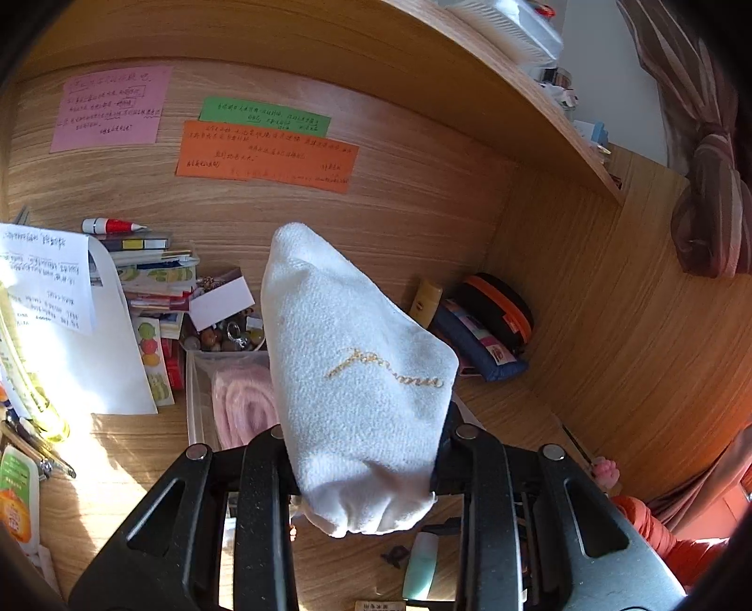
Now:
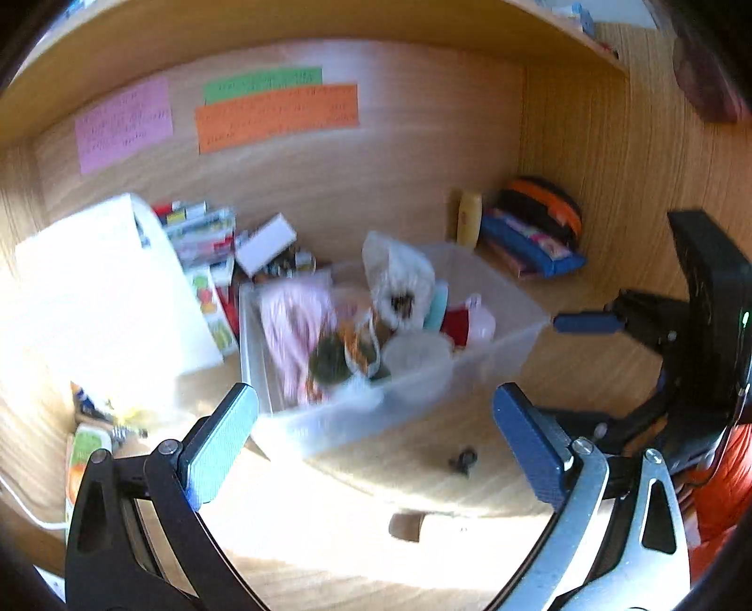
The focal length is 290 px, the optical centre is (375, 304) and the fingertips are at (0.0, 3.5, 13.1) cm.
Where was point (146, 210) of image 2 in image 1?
[102, 248]
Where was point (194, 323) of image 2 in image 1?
[133, 371]
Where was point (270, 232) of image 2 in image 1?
[227, 291]
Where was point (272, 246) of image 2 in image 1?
[226, 309]
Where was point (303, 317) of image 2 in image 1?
[261, 414]
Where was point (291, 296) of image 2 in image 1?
[250, 390]
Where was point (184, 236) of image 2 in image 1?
[138, 273]
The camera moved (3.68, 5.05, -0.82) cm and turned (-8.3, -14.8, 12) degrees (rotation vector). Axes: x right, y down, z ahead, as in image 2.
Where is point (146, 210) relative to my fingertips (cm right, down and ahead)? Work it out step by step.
Same point in image 1: (102, 248)
Lens distortion: large, but it has little effect on this depth
Corrected for the turn = (102, 248) rotated by (8.3, 14.8, -12) degrees = (205, 260)
Parallax in x = 205 - 146 = 59 px
Pixels from centre = 205 - 375 = -170 px
Depth = (focal length * move right - pixels from centre * move ahead) / parallax = (290 * 3.68 - (-170) * (-0.82)) / 59 = (1067.2 - 139.4) / 59 = 927.8 / 59 = 15.7 cm
Right of the camera: about -17.1 cm
Down from the camera: about -7.0 cm
From the fingertips = (right, down, depth) - fingertips = (-17.1, -7.0, 15.7) - (0.0, 3.5, 13.1) = (-17.1, -10.5, 2.6) cm
Is that point where the fingertips would close? no
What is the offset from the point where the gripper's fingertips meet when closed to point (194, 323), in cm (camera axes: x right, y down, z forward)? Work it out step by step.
Same point in image 1: (133, 371)
Lens distortion: too large to triangulate
Depth: about 26.0 cm
Right of the camera: about -18.9 cm
Down from the camera: about 2.0 cm
From the fingertips = (right, down, depth) - fingertips = (-18.9, 2.0, 26.0) - (0.0, 3.5, 13.1) = (-18.9, -1.5, 12.9) cm
Is that point where the fingertips would close? no
